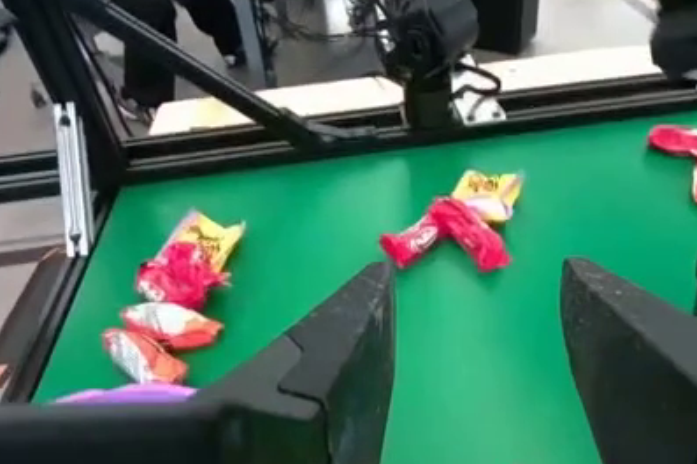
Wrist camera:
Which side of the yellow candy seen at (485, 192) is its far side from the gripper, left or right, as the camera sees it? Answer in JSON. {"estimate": "right"}
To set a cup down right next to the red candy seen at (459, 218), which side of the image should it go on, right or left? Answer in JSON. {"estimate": "right"}
